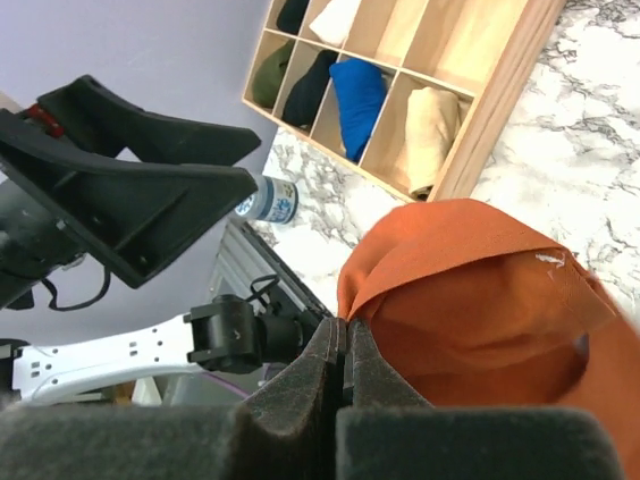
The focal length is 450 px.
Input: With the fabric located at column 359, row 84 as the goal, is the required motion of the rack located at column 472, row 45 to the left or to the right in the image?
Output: Left.
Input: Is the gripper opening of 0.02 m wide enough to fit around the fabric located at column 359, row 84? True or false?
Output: False.
